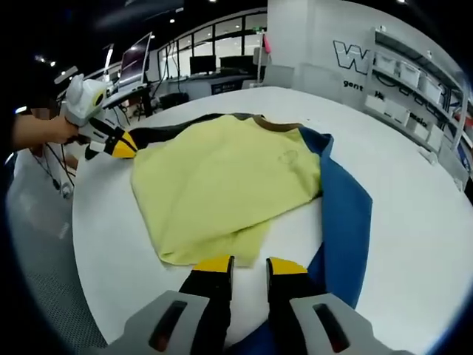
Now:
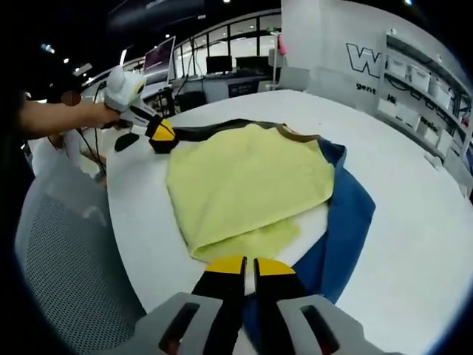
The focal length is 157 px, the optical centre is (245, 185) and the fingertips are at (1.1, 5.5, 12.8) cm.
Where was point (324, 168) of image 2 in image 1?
[307, 160]
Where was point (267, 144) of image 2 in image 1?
[243, 136]
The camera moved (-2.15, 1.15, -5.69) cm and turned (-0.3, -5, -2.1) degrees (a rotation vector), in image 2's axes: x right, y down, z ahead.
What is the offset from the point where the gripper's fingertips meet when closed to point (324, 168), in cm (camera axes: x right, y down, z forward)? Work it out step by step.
In image 1: (307, 160)
Lens distortion: too large to triangulate
Depth ≈ 25.4 cm
Right of the camera ≈ 14.0 cm
Down from the camera ≈ -2.9 cm
From the fingertips = (right, down, depth) - fingertips = (14.0, -2.9, 25.4) - (1.1, 5.5, 12.8) = (12.9, -8.4, 12.6) cm
Between the fingers? no
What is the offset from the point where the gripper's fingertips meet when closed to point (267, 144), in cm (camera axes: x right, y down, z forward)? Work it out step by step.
In image 1: (243, 136)
Lens distortion: small
With the camera's turn undone = (243, 136) rotated by (0.3, 5, 2.1) degrees = (259, 135)
Shift in y = 135 - 144 = -9 px, too small to triangulate
Depth ≈ 32.3 cm
Right of the camera ≈ 4.8 cm
Down from the camera ≈ -8.6 cm
From the fingertips = (right, down, depth) - fingertips = (4.8, -8.6, 32.3) - (1.1, 5.5, 12.8) = (3.7, -14.1, 19.5) cm
Between the fingers? no
